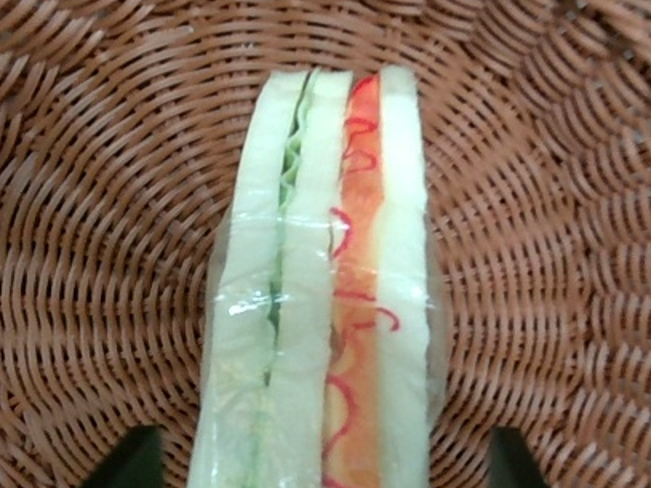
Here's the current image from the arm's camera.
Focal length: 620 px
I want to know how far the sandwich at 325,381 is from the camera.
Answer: The camera is 5.3 inches from the sandwich at 325,381.
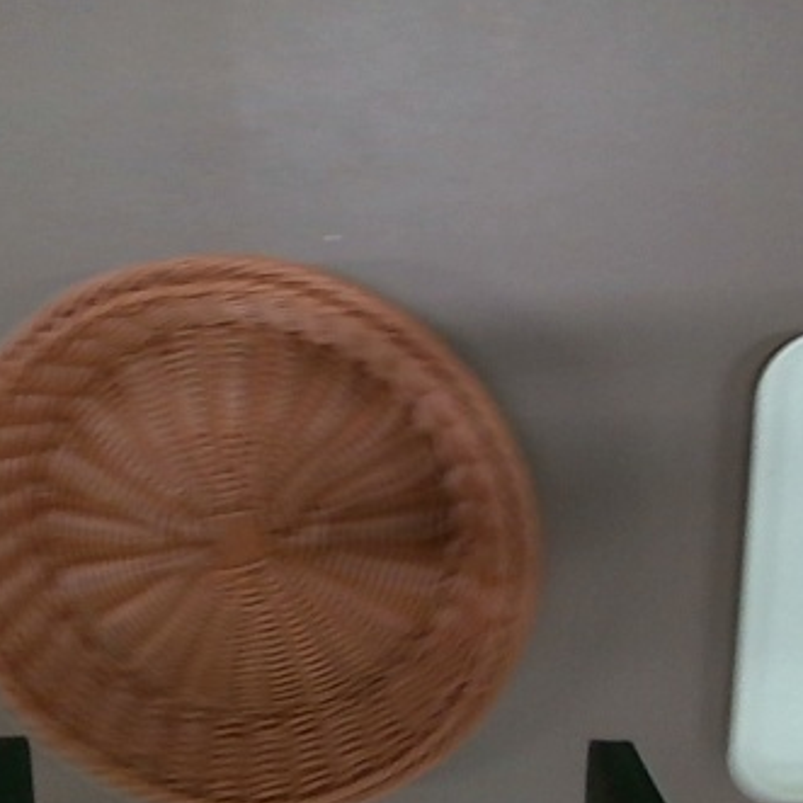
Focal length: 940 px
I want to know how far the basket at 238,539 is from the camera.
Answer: The camera is 19.5 inches from the basket.
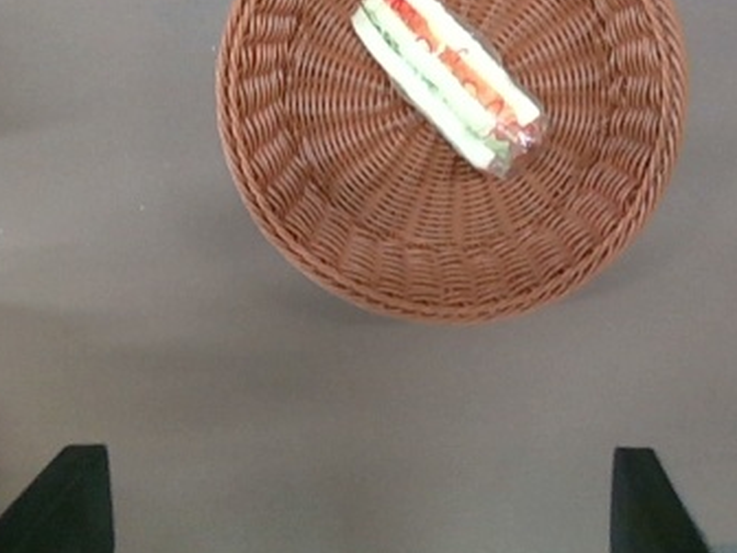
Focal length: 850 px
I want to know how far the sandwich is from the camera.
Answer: The camera is 19.2 inches from the sandwich.
